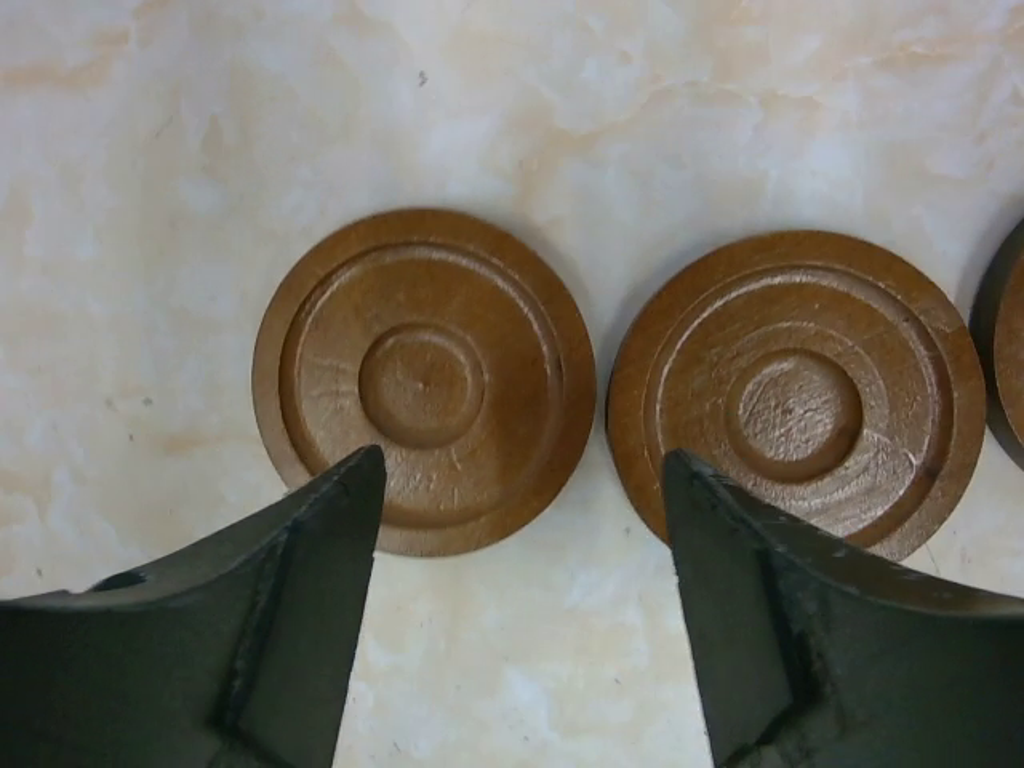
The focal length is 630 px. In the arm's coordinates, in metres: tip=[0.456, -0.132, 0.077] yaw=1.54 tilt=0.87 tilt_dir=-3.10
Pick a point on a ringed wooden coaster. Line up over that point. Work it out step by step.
Ringed wooden coaster: pixel (997, 316)
Spot straight below the gripper: (540, 446)
Offset right in the image ≈ 0.133 m
Offset up in the image ≈ 0.037 m
Image right, in the arm's axes = (cos(yaw), sin(yaw)) = (cos(1.54), sin(1.54)) = (0.031, 1.000)
Image up, in the arm's axes = (-sin(yaw), cos(yaw)) = (-1.000, 0.031)
Move = offset right * image right + offset up * image up = 0.133 * (0.031, 1.000) + 0.037 * (-1.000, 0.031) = (-0.033, 0.134) m
Target = tip + move = (0.456, -0.132) + (-0.033, 0.134) = (0.423, 0.002) m
Length of the move = sqrt((-0.033)^2 + 0.134^2) = 0.138 m
Lined up already (within 0.02 m)? 0.138 >= 0.02, so no
